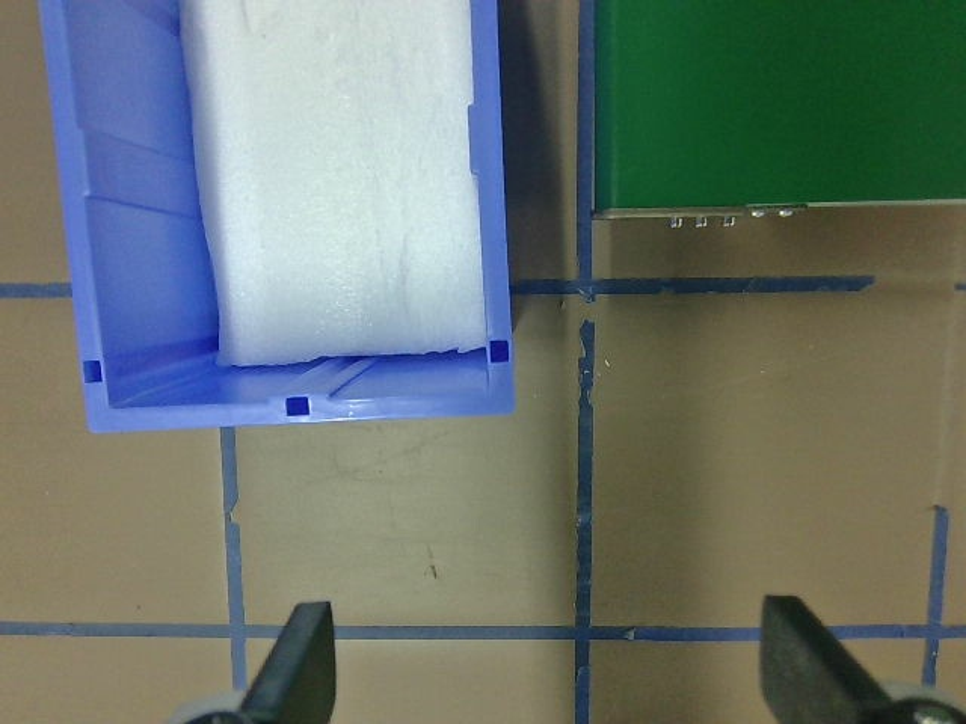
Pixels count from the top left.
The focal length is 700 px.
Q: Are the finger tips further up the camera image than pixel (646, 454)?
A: No
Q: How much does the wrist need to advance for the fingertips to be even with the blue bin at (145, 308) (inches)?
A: 8.1 in
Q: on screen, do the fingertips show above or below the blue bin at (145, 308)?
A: Below
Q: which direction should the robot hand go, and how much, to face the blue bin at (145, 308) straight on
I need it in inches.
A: Left: 7.4 in, up: 2.5 in
